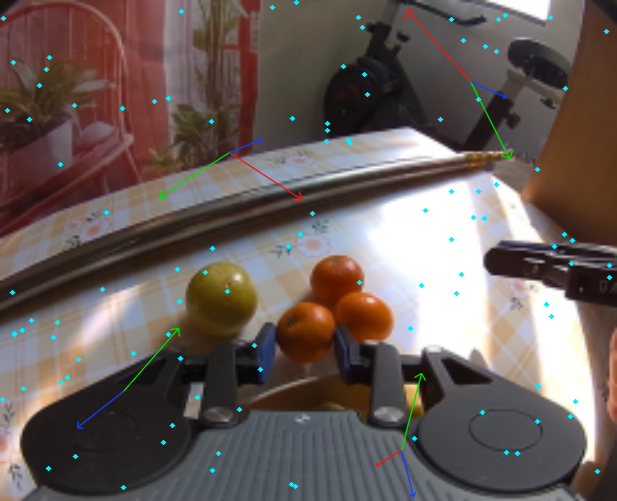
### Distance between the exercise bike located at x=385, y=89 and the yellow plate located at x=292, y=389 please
Approximately 1.109 m

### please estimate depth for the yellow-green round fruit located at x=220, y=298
Approximately 0.163 m

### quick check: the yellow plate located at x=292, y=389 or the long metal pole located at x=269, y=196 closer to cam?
The yellow plate

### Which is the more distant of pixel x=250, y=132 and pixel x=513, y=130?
Pixel x=250, y=132

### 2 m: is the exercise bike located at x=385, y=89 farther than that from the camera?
No

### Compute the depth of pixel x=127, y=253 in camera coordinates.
Approximately 0.206 m

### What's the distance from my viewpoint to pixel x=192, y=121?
Approximately 0.662 m

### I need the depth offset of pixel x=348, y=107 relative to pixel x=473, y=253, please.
Approximately 0.871 m

